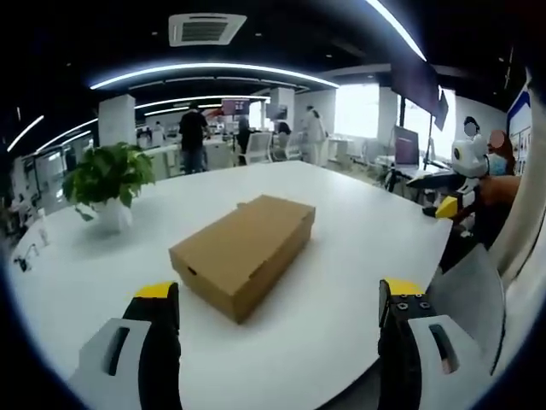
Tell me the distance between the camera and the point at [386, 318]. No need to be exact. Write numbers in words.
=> seven centimetres
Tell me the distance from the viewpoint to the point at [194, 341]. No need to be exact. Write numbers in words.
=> nineteen centimetres
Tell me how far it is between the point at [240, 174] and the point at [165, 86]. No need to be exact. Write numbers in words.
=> five hundred fifty centimetres
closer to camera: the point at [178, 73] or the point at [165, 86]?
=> the point at [178, 73]
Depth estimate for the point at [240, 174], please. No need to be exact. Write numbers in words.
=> one hundred one centimetres
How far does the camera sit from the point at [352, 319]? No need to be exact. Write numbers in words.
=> twenty-four centimetres
